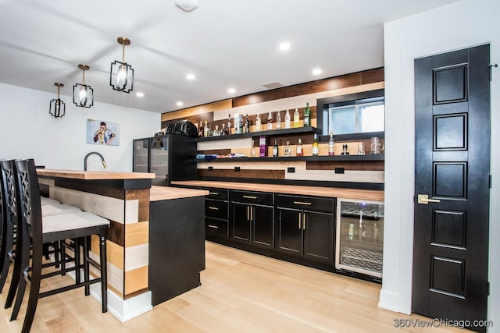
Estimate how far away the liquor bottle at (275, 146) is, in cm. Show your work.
Edges: (275, 138), (275, 156)
True size ~ 28.4 cm
Size in the image = 156 - 138 = 18 px
Focal length ~ 260 px
Distance = focal length * true size / size in the image = 260 * 28.4 / 18 = 410.2 cm
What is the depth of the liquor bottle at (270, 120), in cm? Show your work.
Edges: (270, 111), (270, 130)
True size ~ 28.8 cm
Size in the image = 130 - 111 = 19 px
Distance = focal length * true size / size in the image = 260 * 28.8 / 19 = 394.1 cm
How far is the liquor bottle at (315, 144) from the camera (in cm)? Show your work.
Edges: (315, 133), (315, 155)
True size ~ 30.6 cm
Size in the image = 155 - 133 = 22 px
Distance = focal length * true size / size in the image = 260 * 30.6 / 22 = 361.6 cm
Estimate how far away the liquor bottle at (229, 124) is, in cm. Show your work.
Edges: (228, 114), (230, 134)
True size ~ 36.8 cm
Size in the image = sqrt((230 - 228)**2 + (134 - 114)**2) = 20 px
Distance = focal length * true size / size in the image = 260 * 36.8 / 20 = 478.4 cm
